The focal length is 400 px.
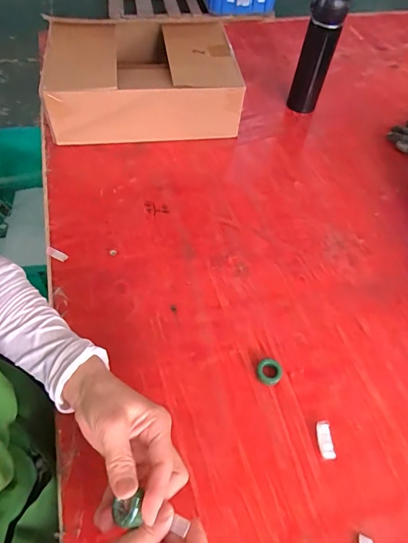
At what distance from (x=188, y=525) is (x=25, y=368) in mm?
219

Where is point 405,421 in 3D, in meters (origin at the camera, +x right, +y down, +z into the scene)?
(0.240, 0.179, 0.489)

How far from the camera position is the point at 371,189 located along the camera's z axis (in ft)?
2.361

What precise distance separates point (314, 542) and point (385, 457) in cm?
12.6

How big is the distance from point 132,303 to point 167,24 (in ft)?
1.852

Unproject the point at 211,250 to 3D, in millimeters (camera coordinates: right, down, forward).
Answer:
(12, -32, 608)

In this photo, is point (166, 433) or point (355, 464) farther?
point (355, 464)

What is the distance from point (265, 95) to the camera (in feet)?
2.764

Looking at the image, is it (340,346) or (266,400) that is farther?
(340,346)

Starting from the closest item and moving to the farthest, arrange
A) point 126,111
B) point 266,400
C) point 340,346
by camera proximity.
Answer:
point 266,400 < point 340,346 < point 126,111

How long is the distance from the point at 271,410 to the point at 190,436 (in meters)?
0.100

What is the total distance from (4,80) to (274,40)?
5.206 ft

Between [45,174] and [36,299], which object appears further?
[45,174]

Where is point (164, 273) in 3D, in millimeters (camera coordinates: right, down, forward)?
(-57, 3, 570)

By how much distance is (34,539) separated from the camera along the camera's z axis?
17.25 inches

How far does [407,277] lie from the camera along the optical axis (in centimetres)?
61.6

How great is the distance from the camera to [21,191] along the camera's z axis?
1.236 metres

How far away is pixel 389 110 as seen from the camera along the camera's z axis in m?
0.857

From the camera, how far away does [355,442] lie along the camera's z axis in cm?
47.1

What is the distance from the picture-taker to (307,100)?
803 millimetres

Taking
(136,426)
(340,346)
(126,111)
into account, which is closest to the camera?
(136,426)

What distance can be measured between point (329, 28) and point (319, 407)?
63.2 cm

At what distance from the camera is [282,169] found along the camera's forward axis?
717mm
